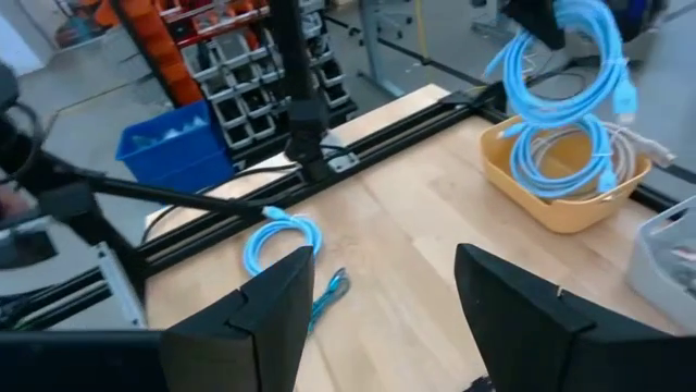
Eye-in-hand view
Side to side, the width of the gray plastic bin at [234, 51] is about 0.169 m.
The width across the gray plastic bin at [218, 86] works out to 0.183 m.
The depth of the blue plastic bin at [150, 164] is 2.066 m.
